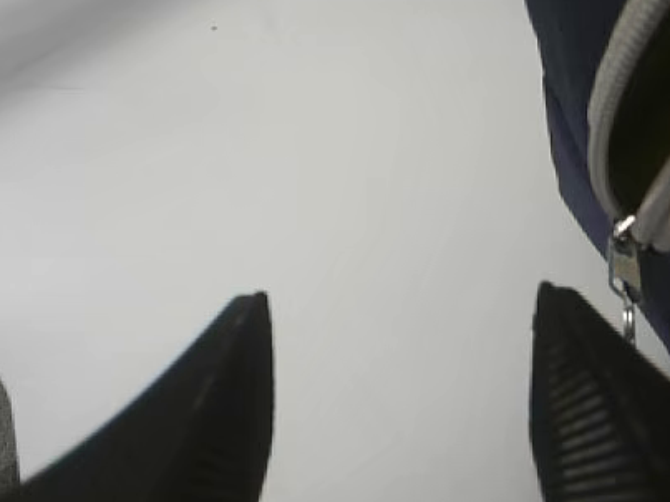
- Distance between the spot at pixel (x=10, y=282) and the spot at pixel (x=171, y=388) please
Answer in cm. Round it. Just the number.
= 30
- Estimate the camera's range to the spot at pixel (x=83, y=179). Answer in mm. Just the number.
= 391
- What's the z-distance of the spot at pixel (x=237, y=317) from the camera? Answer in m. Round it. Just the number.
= 0.11
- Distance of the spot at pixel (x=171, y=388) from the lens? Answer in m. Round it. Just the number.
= 0.09
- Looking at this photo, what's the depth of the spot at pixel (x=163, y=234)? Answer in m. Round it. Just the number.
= 0.35
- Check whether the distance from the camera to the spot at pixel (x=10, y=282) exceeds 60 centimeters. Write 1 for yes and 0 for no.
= 0
